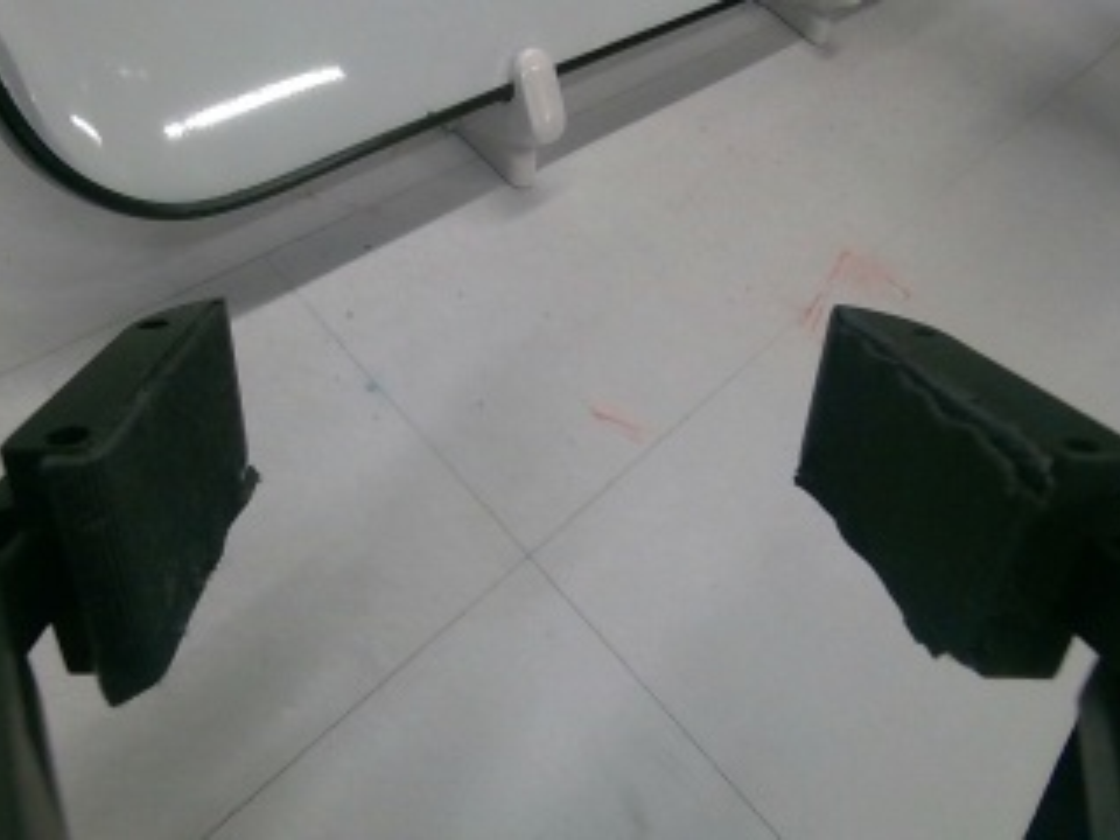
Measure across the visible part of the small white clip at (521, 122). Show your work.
Physical size: about 3.0 cm
Edges: (487, 163), (559, 78)
Size in pixels = sqrt((559 - 487)^2 + (163 - 78)^2) = 111 px
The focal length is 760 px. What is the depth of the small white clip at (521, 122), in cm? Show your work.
Depth = focal length * physical size / size in pixels = 760 * 3.0 / 111 = 20.5 cm
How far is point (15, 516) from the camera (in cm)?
7.2
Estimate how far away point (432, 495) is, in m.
0.157
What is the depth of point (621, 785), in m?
0.137
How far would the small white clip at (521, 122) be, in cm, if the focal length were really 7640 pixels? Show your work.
Depth = focal length * physical size / size in pixels = 7640 * 3.0 / 111 = 206.5 cm
